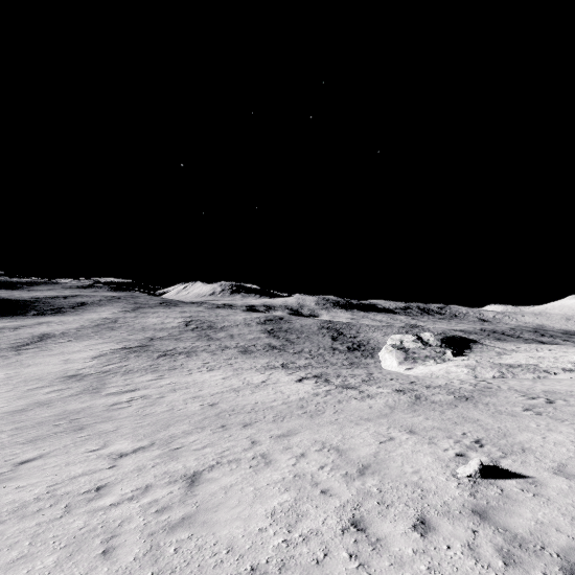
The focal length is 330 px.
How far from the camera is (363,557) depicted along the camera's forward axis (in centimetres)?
484

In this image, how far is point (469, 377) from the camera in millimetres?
30604

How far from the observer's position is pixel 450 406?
15335 millimetres

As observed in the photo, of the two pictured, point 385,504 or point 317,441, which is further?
point 317,441

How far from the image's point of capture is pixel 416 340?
50288 millimetres

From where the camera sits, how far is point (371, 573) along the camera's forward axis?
4.51 meters

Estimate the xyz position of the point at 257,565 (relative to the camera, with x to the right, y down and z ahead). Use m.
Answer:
(-0.44, 4.06, 4.74)

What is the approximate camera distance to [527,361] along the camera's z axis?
38256mm

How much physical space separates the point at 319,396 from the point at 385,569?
14647 mm

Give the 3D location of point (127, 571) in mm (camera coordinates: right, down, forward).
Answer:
(-2357, 4183, 4680)

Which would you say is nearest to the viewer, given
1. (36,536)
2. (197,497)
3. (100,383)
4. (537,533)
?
(537,533)

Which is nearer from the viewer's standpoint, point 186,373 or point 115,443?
point 115,443

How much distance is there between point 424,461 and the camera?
8.51 m

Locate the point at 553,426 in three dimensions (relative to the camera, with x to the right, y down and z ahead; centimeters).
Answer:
(865, 458, 1123)

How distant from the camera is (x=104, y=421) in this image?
14.1 metres

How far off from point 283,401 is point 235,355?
3097 centimetres

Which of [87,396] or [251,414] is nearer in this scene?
[251,414]

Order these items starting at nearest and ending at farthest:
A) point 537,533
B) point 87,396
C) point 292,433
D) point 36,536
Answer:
1. point 537,533
2. point 36,536
3. point 292,433
4. point 87,396

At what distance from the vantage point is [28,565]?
192 inches

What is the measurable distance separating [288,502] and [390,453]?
12.6 ft

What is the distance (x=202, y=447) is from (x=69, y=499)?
12.7 feet

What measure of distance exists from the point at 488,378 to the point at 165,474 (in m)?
30.2

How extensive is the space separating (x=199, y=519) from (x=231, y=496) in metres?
1.01
